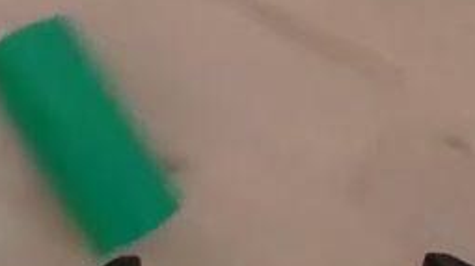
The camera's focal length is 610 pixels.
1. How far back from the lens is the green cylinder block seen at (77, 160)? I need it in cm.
Around 15.0 cm.
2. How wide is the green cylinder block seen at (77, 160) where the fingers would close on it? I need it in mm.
Around 26 mm.
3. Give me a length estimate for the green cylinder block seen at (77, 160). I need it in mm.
Around 59 mm.
